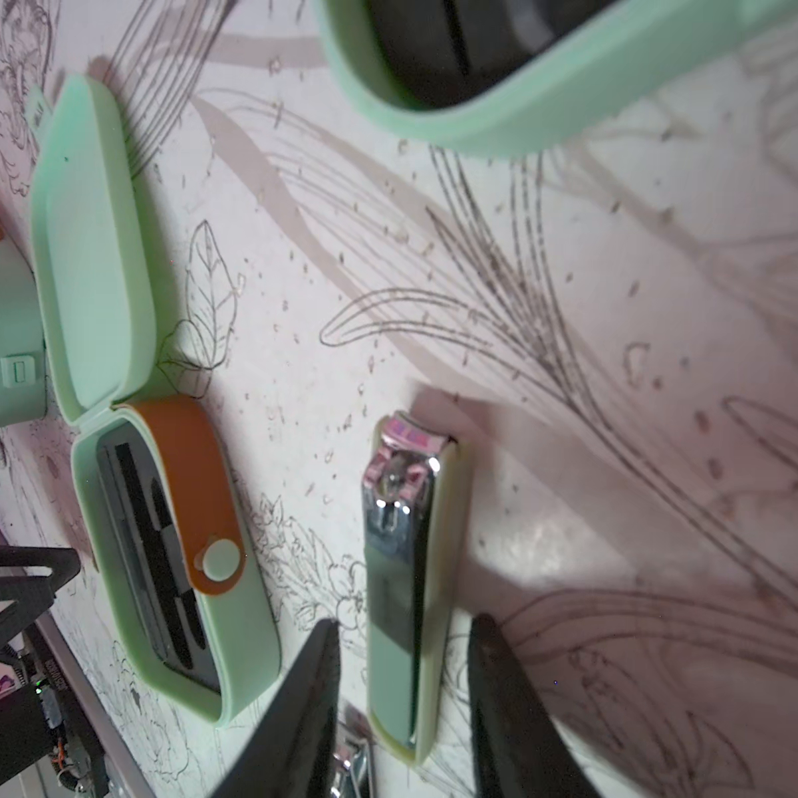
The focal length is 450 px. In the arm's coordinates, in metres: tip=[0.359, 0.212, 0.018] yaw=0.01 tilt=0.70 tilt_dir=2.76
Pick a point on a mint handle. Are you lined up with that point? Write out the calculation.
Mint handle: at (402, 552)
Where the gripper would land if lowered vertically: (411, 642)
Gap right in the image ~ 0.000 m
Gap up in the image ~ 0.022 m
Image right, in the arm's axes = (cos(yaw), sin(yaw)) = (cos(0.01), sin(0.01)) = (1.000, 0.010)
Image up, in the arm's axes = (-sin(yaw), cos(yaw)) = (-0.010, 1.000)
Move = gap right * image right + gap up * image up = 0.000 * (1.000, 0.010) + 0.022 * (-0.010, 1.000) = (0.000, 0.022) m
Target = tip + move = (0.359, 0.212) + (0.000, 0.022) = (0.359, 0.234) m
Length of the move = sqrt(0.000**2 + 0.022**2) = 0.022 m
Lined up (within 0.02 m)? 0.022 >= 0.02, so no
